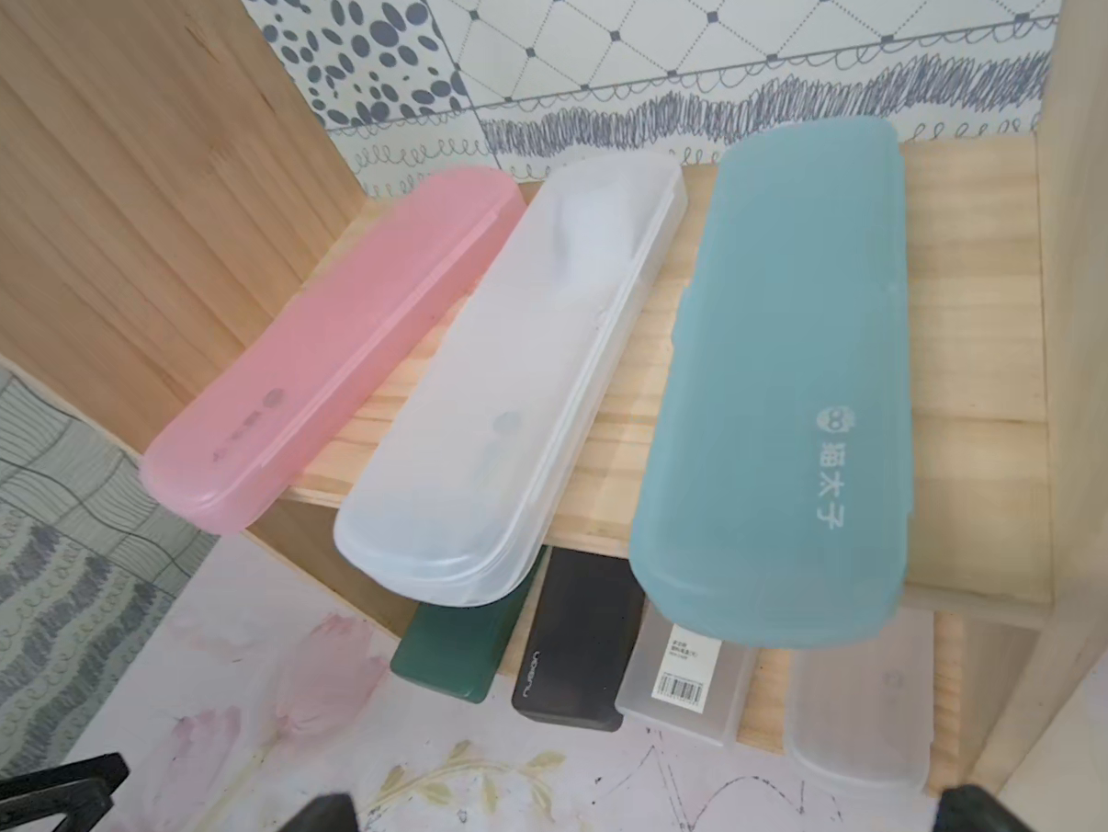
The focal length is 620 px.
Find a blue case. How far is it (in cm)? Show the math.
Location: (777, 408)
Opposite edges: (670, 367), (911, 391)
Size in the image = sqrt((911 - 670)^2 + (391 - 367)^2) = 242 px
True size: about 7.4 cm
Distance from the camera = focal length * true size / size in the image = 620 * 7.4 / 242 = 19.0 cm
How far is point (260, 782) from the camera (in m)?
0.513
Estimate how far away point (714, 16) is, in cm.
38.6
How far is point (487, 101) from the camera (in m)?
0.484
